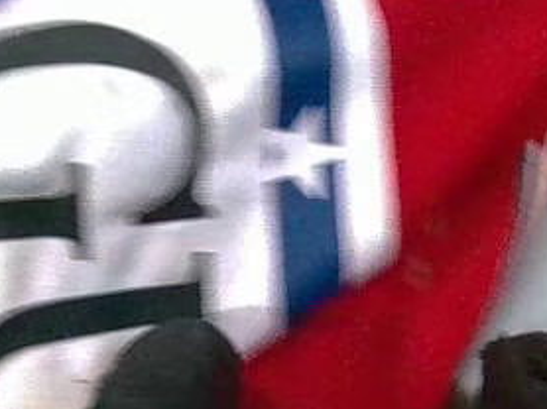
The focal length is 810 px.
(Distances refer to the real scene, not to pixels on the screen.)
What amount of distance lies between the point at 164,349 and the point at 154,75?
0.151 ft

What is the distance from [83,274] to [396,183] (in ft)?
0.166

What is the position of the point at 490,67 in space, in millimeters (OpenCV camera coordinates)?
(36, -22, 135)

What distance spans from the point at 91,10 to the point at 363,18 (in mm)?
43

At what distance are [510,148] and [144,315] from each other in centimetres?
6.8

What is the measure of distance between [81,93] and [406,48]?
0.053m

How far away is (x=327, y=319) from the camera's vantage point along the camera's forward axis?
12.2 cm

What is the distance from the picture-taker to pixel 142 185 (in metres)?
0.115

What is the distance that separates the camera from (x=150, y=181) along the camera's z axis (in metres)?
0.116

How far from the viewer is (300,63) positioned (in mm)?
127

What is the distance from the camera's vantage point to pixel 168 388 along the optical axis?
8.1cm

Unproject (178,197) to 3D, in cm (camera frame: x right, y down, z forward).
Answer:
(-1.4, -0.1, 11.8)

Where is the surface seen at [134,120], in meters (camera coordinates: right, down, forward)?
(-0.020, -0.011, 0.116)

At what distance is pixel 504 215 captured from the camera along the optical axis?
133 mm

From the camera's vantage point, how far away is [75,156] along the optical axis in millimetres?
112

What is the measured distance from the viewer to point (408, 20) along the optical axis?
13.4 centimetres

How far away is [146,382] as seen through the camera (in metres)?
0.082

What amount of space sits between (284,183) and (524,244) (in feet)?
0.141
